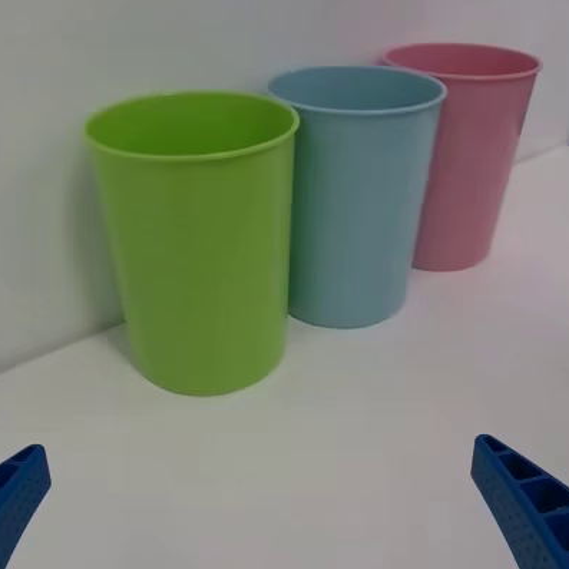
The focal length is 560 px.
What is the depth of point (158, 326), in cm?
46.3
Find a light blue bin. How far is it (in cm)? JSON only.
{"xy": [351, 202], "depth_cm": 49.5}
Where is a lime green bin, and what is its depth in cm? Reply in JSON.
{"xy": [204, 252], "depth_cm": 41.6}
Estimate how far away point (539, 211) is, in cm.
79.0
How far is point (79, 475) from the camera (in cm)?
43.2
